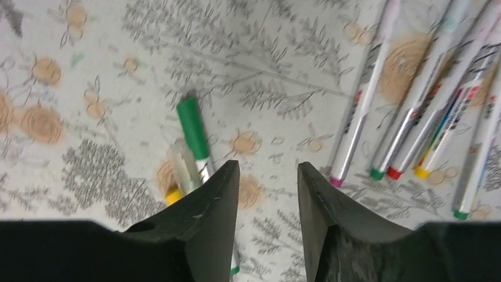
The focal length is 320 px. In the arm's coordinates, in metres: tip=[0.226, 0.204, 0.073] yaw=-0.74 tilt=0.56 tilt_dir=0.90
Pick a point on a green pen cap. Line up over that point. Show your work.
Green pen cap: at (187, 108)
Spot straight below the gripper: (273, 123)
Error right in the picture ≈ -0.054 m
Error up in the picture ≈ 0.013 m
Picture right, in the arm's axes = (cos(yaw), sin(yaw)) = (cos(-0.74), sin(-0.74)) = (0.738, -0.674)
Picture up, in the arm's axes = (-sin(yaw), cos(yaw)) = (0.674, 0.738)
Move = error right × picture right + error up × picture up = -0.054 × (0.738, -0.674) + 0.013 × (0.674, 0.738) = (-0.031, 0.046) m
New position = tip + move = (0.226, 0.204) + (-0.031, 0.046) = (0.195, 0.250) m
Length of the move = √((-0.031)² + 0.046²) = 0.055 m
Already lined up (within 0.02 m)? 0.055 ≥ 0.02, so no
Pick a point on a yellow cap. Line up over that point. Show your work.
Yellow cap: at (172, 191)
Spot straight below the gripper: (273, 123)
Error right in the picture ≈ -0.074 m
Error up in the picture ≈ -0.053 m
Picture right, in the arm's axes = (cos(yaw), sin(yaw)) = (cos(-0.74), sin(-0.74)) = (0.738, -0.674)
Picture up, in the arm's axes = (-sin(yaw), cos(yaw)) = (0.674, 0.738)
Move = error right × picture right + error up × picture up = -0.074 × (0.738, -0.674) + (-0.053) × (0.674, 0.738) = (-0.090, 0.011) m
New position = tip + move = (0.226, 0.204) + (-0.090, 0.011) = (0.136, 0.215) m
Length of the move = √((-0.090)² + 0.011²) = 0.091 m
Already lined up (within 0.02 m)? 0.091 ≥ 0.02, so no
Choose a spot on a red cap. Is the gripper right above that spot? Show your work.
Red cap: at (394, 174)
Spot straight below the gripper: (273, 123)
Error right in the picture ≈ 0.082 m
Error up in the picture ≈ -0.032 m
Picture right, in the arm's axes = (cos(yaw), sin(yaw)) = (cos(-0.74), sin(-0.74)) = (0.738, -0.674)
Picture up, in the arm's axes = (-sin(yaw), cos(yaw)) = (0.674, 0.738)
Move = error right × picture right + error up × picture up = 0.082 × (0.738, -0.674) + (-0.032) × (0.674, 0.738) = (0.039, -0.079) m
New position = tip + move = (0.226, 0.204) + (0.039, -0.079) = (0.265, 0.125) m
Length of the move = √(0.039² + (-0.079)²) = 0.088 m
Lined up (within 0.02 m)? 0.088 ≥ 0.02, so no
